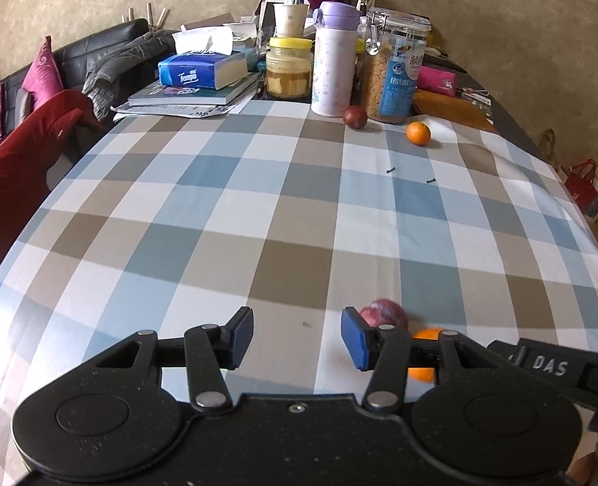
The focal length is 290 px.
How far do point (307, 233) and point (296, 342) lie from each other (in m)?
0.108

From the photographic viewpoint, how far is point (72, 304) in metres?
0.211

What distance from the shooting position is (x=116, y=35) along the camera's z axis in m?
1.090

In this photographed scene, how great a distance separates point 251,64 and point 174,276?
1.727ft

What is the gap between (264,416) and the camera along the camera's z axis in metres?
0.055

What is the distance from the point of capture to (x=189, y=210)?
0.292m

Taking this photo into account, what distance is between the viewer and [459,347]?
0.276ft

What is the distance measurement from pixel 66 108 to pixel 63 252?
0.367 m

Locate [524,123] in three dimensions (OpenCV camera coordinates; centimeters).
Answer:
(136.1, -72.5, 125.2)

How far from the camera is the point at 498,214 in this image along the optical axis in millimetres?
311

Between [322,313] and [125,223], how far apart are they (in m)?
0.229

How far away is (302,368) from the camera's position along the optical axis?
19.5cm

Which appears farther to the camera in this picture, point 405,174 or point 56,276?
point 405,174

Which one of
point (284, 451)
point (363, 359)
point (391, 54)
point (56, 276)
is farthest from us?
point (391, 54)

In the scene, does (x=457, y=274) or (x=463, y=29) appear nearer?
(x=457, y=274)

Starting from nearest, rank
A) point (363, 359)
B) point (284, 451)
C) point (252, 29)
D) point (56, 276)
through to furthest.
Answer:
1. point (284, 451)
2. point (363, 359)
3. point (56, 276)
4. point (252, 29)

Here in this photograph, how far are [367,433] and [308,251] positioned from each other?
217 millimetres

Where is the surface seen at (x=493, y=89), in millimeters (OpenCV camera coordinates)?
(1076, -853, 1184)

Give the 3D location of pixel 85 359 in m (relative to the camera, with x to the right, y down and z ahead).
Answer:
(-0.179, 0.097, 0.181)

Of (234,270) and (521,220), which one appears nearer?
(234,270)

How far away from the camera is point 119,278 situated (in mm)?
234

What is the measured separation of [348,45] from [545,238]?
15.26 inches

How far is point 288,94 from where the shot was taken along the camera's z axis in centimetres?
46.9
